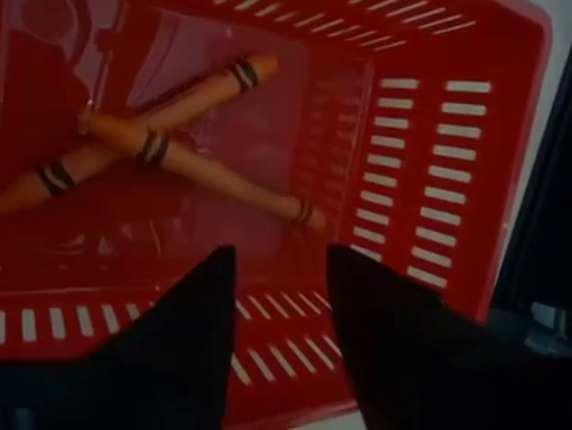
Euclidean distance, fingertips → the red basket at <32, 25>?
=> Approx. 0.09 meters.
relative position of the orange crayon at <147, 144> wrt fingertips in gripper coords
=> Left 0.04 meters, up 0.02 meters, forward 0.03 meters.
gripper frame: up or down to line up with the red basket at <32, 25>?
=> Up.
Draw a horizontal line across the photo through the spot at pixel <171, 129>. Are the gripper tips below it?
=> Yes.
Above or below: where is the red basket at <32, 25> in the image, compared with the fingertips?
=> Above.
